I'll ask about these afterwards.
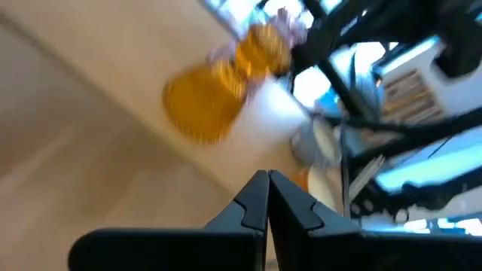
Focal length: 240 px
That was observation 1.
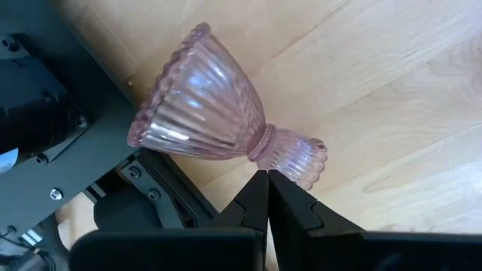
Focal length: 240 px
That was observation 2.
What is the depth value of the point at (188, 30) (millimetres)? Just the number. 141
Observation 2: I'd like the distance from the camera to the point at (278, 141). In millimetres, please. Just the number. 129
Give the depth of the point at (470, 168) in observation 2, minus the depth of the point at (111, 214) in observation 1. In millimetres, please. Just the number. -124
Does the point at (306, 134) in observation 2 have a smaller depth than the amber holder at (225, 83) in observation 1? Yes
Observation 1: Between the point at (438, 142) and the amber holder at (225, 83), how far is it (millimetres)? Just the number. 634
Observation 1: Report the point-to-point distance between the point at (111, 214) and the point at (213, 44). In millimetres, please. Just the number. 221
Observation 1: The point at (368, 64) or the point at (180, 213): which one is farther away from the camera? point at (368, 64)
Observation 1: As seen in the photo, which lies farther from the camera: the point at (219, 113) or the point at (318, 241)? point at (219, 113)
